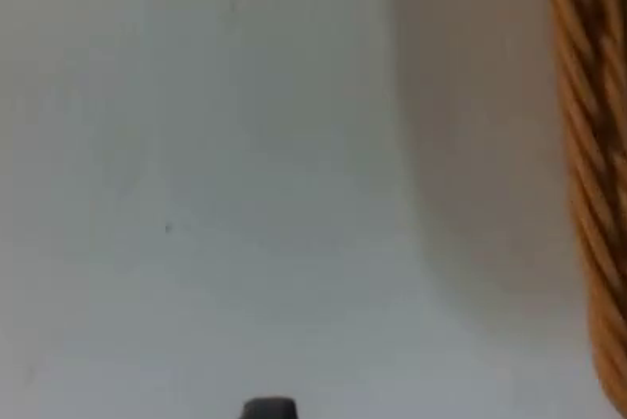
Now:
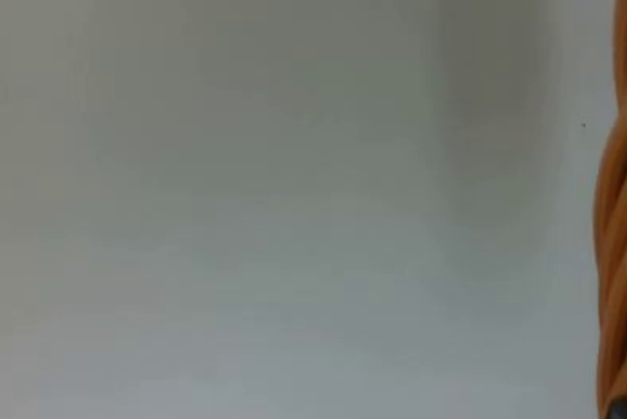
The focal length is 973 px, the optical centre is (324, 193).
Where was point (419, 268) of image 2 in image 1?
out of view
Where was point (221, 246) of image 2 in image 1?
out of view
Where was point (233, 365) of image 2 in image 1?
out of view
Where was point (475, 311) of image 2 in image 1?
out of view
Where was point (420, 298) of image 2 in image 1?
out of view
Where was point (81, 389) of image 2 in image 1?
out of view
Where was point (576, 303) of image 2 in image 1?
out of view
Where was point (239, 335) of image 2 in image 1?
out of view
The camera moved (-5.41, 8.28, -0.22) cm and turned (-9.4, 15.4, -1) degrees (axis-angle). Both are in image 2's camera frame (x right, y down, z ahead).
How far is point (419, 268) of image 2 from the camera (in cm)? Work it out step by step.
Match in image 1: out of view, so can't triangulate
Depth by eye ~ 30.5 cm
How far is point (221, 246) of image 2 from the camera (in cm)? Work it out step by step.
Match in image 1: out of view, so can't triangulate
Depth by eye ~ 27.4 cm
